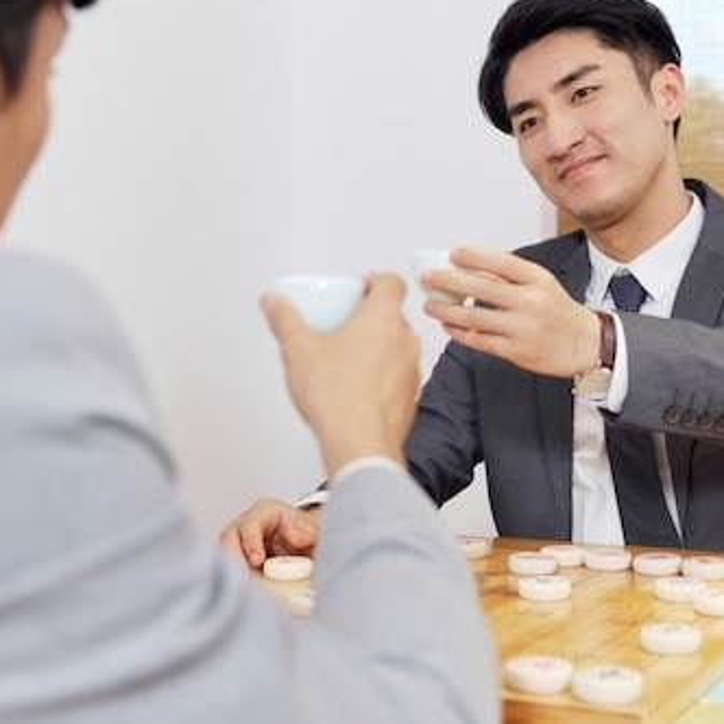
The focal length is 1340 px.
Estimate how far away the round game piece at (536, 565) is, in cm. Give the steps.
Opposite edges: (508, 563), (557, 564)
True size ≈ 5.2 cm
Size in pixels = √((557 - 508)² + (564 - 563)²) = 49 px
Distance from the camera = focal length · true size / size in pixels = 1340 · 5.2 / 49 = 142.2 cm
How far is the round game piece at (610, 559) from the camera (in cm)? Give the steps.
Opposite edges: (583, 559), (631, 559)
True size ≈ 5.2 cm
Size in pixels = 631 - 583 = 48 px
Distance from the camera = focal length · true size / size in pixels = 1340 · 5.2 / 48 = 145.2 cm
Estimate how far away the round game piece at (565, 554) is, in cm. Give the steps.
Opposite edges: (540, 551), (585, 551)
True size ≈ 5.0 cm
Size in pixels = 585 - 540 = 45 px
Distance from the camera = focal length · true size / size in pixels = 1340 · 5.0 / 45 = 148.9 cm
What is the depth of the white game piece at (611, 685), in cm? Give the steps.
Opposite edges: (570, 683), (643, 686)
True size ≈ 5.1 cm
Size in pixels = √((643 - 570)² + (686 - 683)²) = 73 px
Distance from the camera = focal length · true size / size in pixels = 1340 · 5.1 / 73 = 93.6 cm
